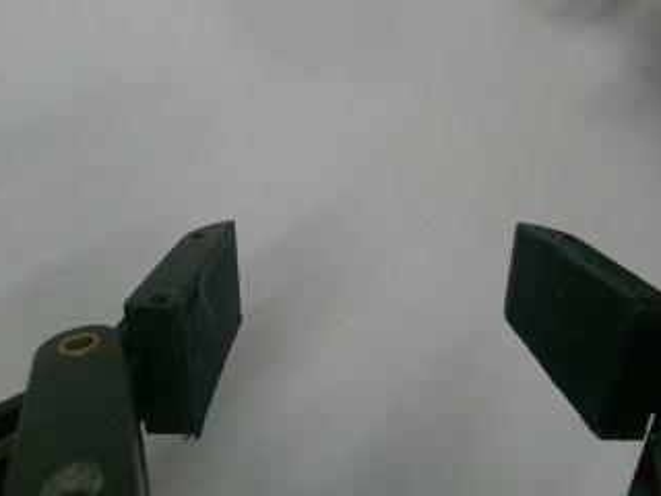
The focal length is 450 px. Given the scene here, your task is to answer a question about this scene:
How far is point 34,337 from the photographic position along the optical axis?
118mm

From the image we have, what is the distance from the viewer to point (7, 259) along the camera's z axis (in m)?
0.123

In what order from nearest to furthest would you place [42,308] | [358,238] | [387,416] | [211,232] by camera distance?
1. [211,232]
2. [42,308]
3. [387,416]
4. [358,238]

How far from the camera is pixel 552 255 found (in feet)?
0.292

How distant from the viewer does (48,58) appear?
154mm

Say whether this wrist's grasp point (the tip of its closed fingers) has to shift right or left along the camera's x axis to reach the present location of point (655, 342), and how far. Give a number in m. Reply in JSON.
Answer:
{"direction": "right", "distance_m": 0.041}

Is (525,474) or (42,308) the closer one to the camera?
(42,308)

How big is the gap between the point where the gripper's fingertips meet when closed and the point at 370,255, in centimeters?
5.4

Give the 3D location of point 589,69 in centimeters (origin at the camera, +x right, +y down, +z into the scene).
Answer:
(16.2, -11.2, 27.9)

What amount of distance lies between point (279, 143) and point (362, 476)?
0.119 meters

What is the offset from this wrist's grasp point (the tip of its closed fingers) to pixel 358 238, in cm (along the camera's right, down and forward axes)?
(0.1, -0.5, 5.5)

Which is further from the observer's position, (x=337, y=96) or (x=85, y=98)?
(x=337, y=96)

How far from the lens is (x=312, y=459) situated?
13.0 cm

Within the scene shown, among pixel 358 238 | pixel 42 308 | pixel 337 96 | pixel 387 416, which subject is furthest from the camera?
pixel 337 96

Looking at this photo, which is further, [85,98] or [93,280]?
[85,98]

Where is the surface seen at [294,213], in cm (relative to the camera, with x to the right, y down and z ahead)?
(-1.3, -1.2, 16.2)

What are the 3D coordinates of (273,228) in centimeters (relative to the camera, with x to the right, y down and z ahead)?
(-2.0, -0.7, 15.7)

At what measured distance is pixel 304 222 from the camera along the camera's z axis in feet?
0.531

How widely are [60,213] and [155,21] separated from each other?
0.301 ft

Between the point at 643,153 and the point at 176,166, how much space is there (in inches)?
10.16

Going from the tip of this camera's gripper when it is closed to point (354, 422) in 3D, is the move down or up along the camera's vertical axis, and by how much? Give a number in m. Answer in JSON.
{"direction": "down", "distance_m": 0.052}

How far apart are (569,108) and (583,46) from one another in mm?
69

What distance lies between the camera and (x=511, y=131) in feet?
0.740

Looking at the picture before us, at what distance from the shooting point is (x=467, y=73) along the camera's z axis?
234 mm

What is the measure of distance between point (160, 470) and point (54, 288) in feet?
0.189

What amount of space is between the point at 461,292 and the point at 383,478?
74 millimetres

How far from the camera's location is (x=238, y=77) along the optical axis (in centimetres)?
18.0
